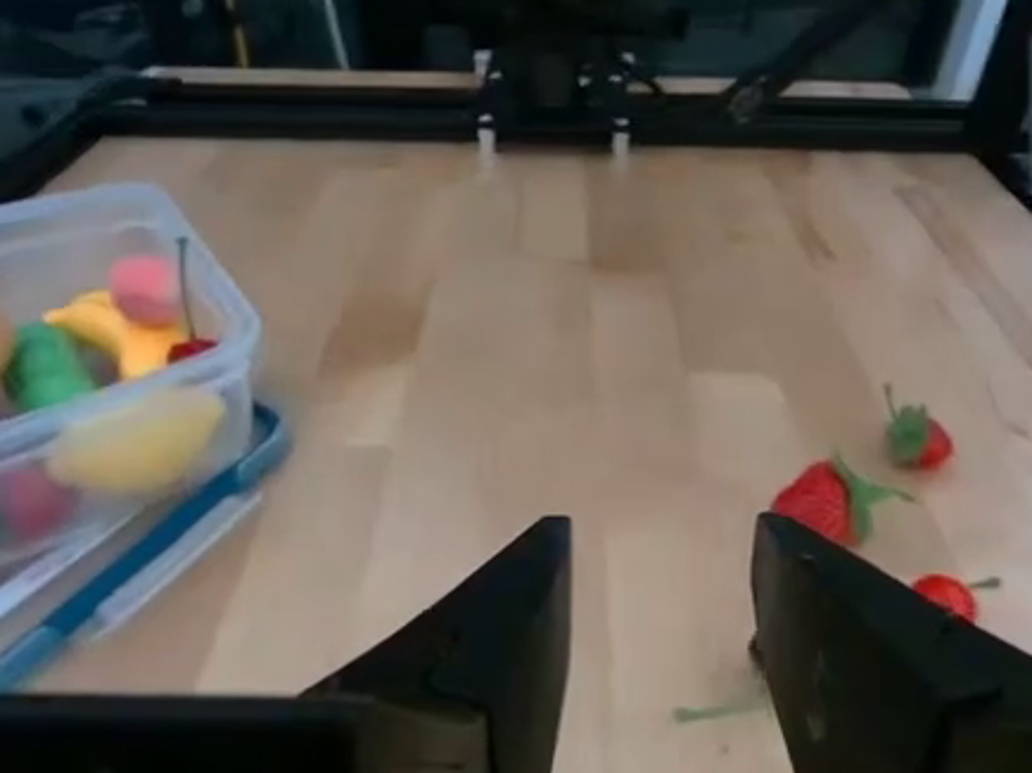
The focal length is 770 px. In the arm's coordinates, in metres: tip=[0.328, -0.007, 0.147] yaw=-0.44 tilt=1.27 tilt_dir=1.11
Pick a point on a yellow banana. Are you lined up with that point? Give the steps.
Yellow banana: at (117, 335)
Where the gripper would land if lowered vertically: below the picture
Error right in the picture: about -0.206 m
Error up in the picture: about 0.207 m
Picture right, in the arm's axes = (cos(yaw), sin(yaw)) = (cos(-0.44), sin(-0.44)) = (0.905, -0.426)
Picture up, in the arm's axes = (-sin(yaw), cos(yaw)) = (0.426, 0.905)
Move = error right * picture right + error up * picture up = -0.206 * (0.905, -0.426) + 0.207 * (0.426, 0.905) = (-0.098, 0.275) m
Target = tip + move = (0.328, -0.007) + (-0.098, 0.275) = (0.230, 0.268) m
Length of the move = sqrt((-0.098)^2 + 0.275^2) = 0.292 m
Lined up (within 0.02 m)? 0.292 >= 0.02, so no
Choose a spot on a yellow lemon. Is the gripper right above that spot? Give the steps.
Yellow lemon: at (143, 437)
Where the gripper would land if lowered vertically: below the picture
Error right in the picture: about -0.163 m
Error up in the picture: about 0.138 m
Picture right, in the arm's axes = (cos(yaw), sin(yaw)) = (cos(-0.44), sin(-0.44)) = (0.905, -0.426)
Picture up, in the arm's axes = (-sin(yaw), cos(yaw)) = (0.426, 0.905)
Move = error right * picture right + error up * picture up = -0.163 * (0.905, -0.426) + 0.138 * (0.426, 0.905) = (-0.089, 0.194) m
Target = tip + move = (0.328, -0.007) + (-0.089, 0.194) = (0.239, 0.187) m
Length of the move = sqrt((-0.089)^2 + 0.194^2) = 0.213 m
Lined up (within 0.02 m)? 0.213 >= 0.02, so no
